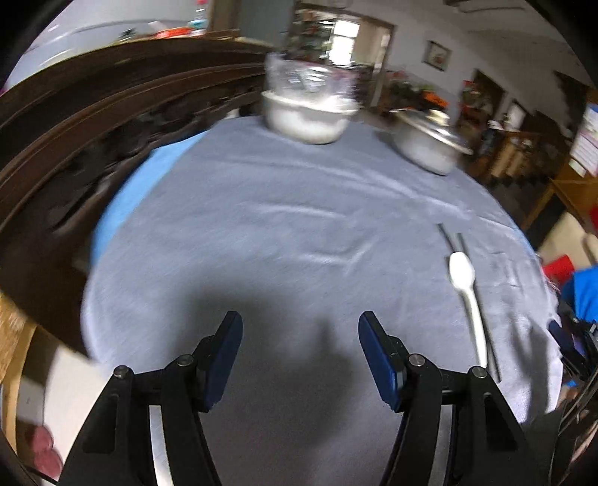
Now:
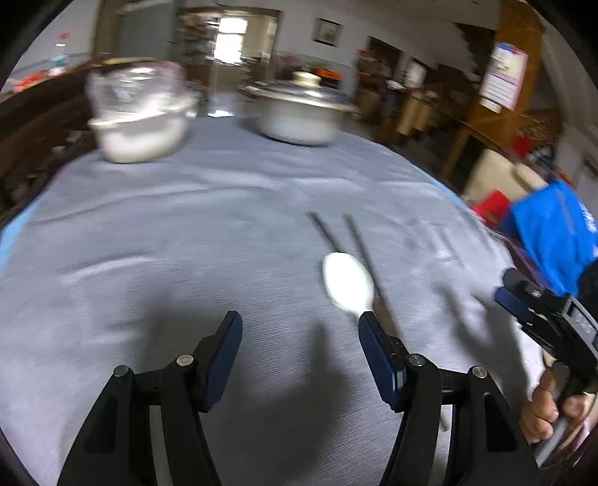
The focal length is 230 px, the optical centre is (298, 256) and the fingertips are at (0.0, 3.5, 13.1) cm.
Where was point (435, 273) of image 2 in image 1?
[505, 290]
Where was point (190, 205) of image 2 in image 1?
[358, 190]
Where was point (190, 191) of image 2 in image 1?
[357, 180]
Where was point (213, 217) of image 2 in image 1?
[378, 204]
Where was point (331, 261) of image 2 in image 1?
[454, 257]
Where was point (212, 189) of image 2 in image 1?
[372, 184]
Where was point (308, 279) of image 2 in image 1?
[438, 264]
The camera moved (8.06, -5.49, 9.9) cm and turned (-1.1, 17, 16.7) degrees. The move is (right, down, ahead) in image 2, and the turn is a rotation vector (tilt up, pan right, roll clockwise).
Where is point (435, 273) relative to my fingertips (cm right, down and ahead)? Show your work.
Match in image 1: (505, 290)
Lens distortion: too large to triangulate
Estimated depth ≈ 22.8 cm
Right of the camera ≈ 15.6 cm
Down from the camera ≈ 2.0 cm
Offset = (right, down, depth) - fingertips = (15.6, 2.0, 22.8) - (0.0, 3.5, 13.1) = (15.6, -1.5, 9.7) cm
Between the fingers? no
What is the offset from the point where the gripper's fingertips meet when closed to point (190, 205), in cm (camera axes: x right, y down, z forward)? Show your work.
Match in image 1: (358, 190)
Lens distortion: too large to triangulate
Estimated depth ≈ 22.5 cm
Right of the camera ≈ -11.7 cm
Down from the camera ≈ -5.5 cm
Offset = (right, down, depth) - fingertips = (-11.7, -5.5, 22.5) - (0.0, 3.5, 13.1) = (-11.7, -9.0, 9.4) cm
Between the fingers? no
